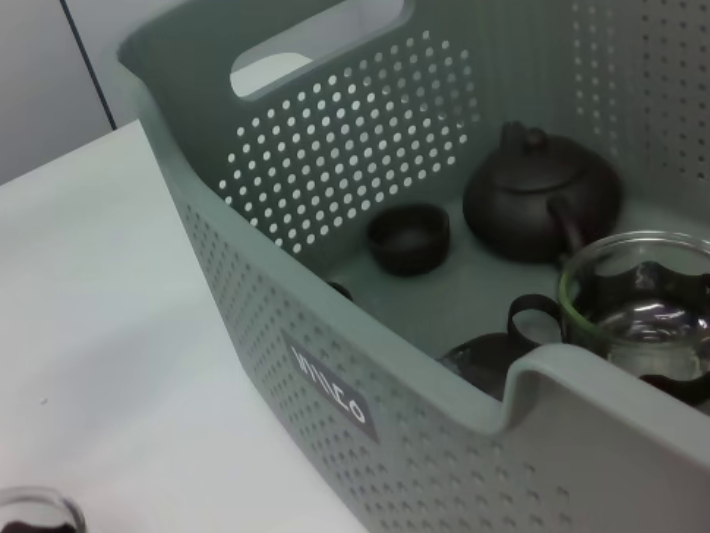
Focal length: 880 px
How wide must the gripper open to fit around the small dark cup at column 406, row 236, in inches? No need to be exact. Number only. 2
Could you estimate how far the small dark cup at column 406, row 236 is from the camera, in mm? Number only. 509
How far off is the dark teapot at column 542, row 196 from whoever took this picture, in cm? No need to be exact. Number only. 47
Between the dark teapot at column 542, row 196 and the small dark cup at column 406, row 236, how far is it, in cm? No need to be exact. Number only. 8
